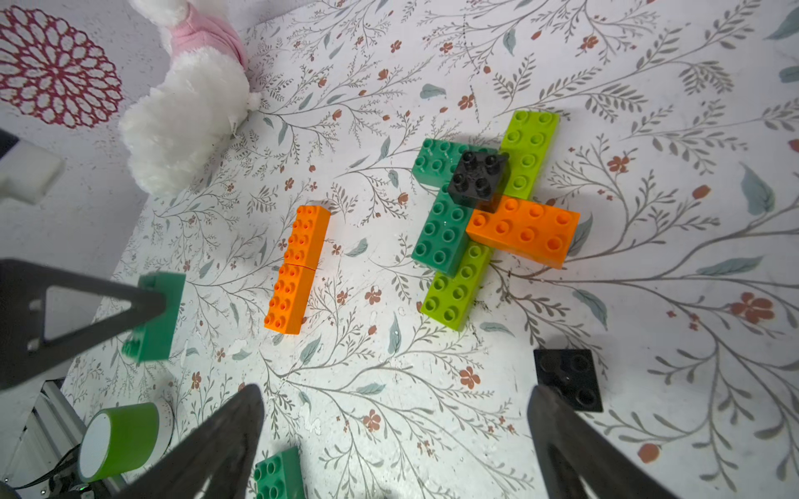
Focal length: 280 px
tool tip to the loose black brick at (566, 379) along axis = 5.4 cm
L/R offset to the loose black brick at (566, 379) = right by 10.1 cm
